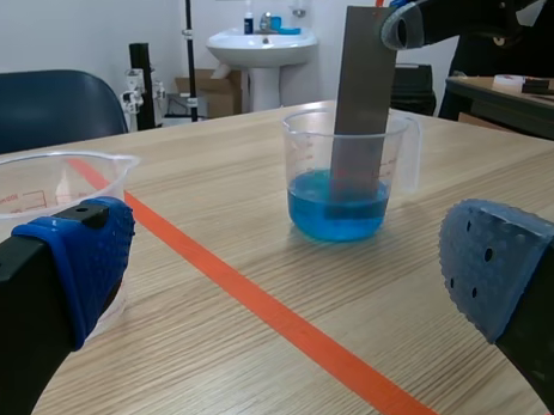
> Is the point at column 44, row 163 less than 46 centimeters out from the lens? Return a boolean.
true
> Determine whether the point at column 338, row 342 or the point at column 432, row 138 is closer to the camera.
the point at column 338, row 342
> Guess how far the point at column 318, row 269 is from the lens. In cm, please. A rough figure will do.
33 centimeters
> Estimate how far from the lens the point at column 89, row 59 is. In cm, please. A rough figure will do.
216 centimeters
